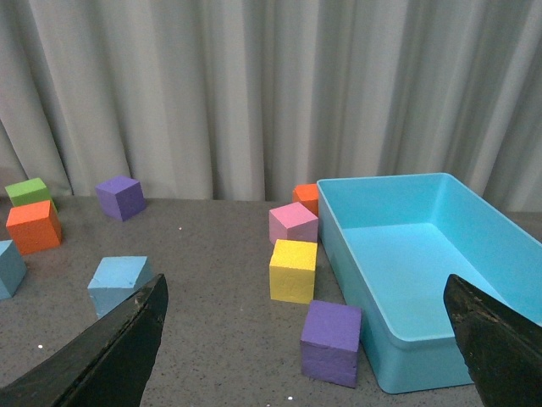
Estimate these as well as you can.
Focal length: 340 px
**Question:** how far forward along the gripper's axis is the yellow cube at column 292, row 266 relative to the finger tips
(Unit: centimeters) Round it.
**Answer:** Estimated 26 cm.

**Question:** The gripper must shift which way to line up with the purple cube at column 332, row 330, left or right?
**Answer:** Hmm, right.

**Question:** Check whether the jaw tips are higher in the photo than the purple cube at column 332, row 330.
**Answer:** Yes.

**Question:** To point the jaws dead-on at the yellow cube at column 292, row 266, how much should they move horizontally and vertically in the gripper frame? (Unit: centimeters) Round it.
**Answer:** It's 2 cm right and 21 cm down.

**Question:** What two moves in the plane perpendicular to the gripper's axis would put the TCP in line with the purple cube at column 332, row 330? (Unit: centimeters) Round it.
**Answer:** You'd move 6 cm right and 22 cm down.

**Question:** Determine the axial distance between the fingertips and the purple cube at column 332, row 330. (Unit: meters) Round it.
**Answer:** 0.17 m forward.

